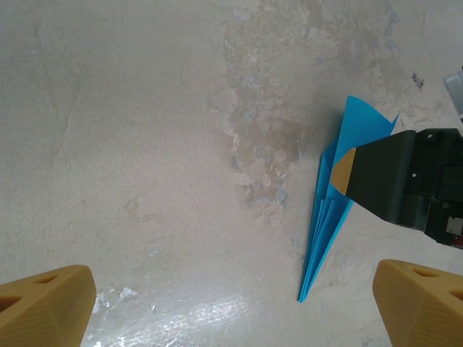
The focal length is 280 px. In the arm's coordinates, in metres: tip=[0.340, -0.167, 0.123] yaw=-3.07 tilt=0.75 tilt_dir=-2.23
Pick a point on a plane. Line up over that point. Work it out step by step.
Plane: at (327, 217)
Where the gripper would land: (143, 234)
Error right in the picture ≈ 0.167 m
Error up in the picture ≈ 0.005 m
Picture right, in the arm's axes = (cos(yaw), sin(yaw)) = (cos(-3.07), sin(-3.07)) = (-0.997, -0.072)
Picture up, in the arm's axes = (-sin(yaw), cos(yaw)) = (0.072, -0.997)
Move = error right × picture right + error up × picture up = 0.167 × (-0.997, -0.072) + 0.005 × (0.072, -0.997) = (-0.166, -0.017) m
New position = tip + move = (0.340, -0.167) + (-0.166, -0.017) = (0.174, -0.184) m
Length of the move = √((-0.166)² + (-0.017)²) = 0.167 m
Already lined up (within 0.02 m)? 0.167 ≥ 0.02, so no
